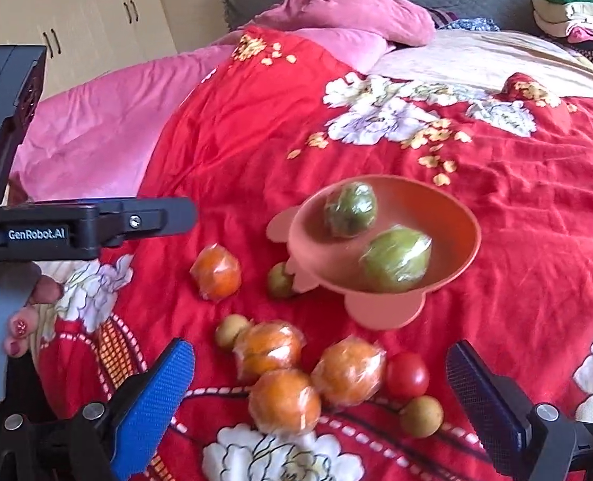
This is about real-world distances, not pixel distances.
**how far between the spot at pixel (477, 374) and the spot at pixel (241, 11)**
It comes to 249.6 centimetres.

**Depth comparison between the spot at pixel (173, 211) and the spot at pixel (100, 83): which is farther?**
The spot at pixel (100, 83) is the farther one.

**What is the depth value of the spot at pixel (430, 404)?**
Approximately 14.3 centimetres.

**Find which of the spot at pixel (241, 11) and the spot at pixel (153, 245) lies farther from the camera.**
The spot at pixel (241, 11) is more distant.

